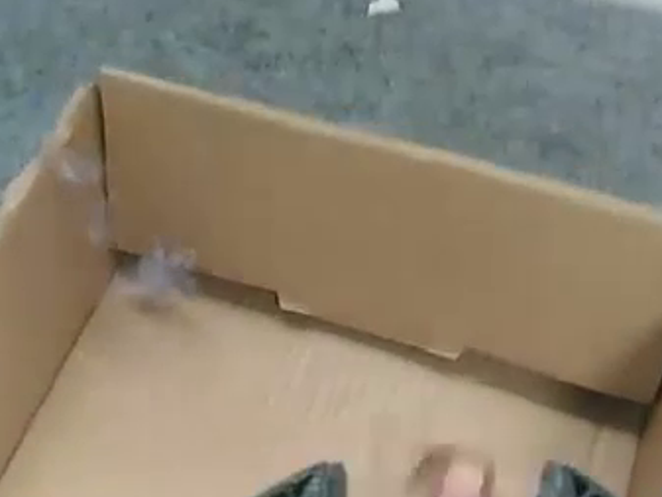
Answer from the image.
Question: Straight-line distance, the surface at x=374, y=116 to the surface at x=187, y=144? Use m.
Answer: ~0.077 meters

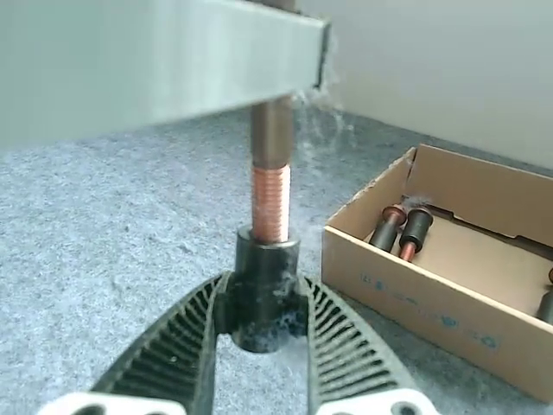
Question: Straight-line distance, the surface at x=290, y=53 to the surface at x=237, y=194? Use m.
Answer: ~0.313 meters

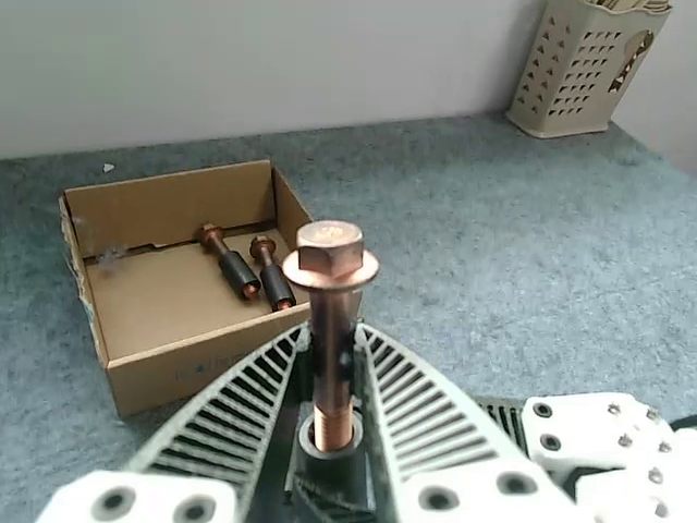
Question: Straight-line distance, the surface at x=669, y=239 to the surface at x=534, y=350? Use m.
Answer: ~0.257 meters

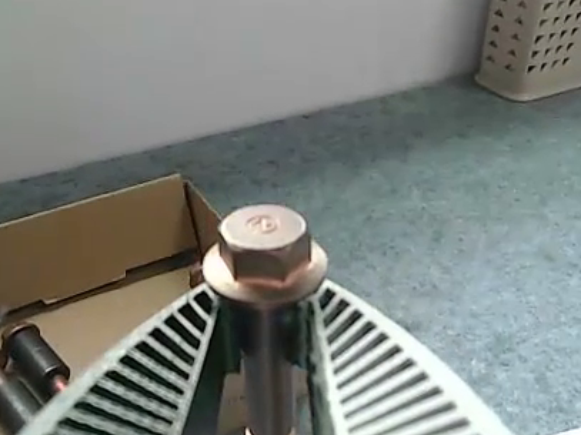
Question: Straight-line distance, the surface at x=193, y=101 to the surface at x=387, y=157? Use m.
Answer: ~0.170 meters

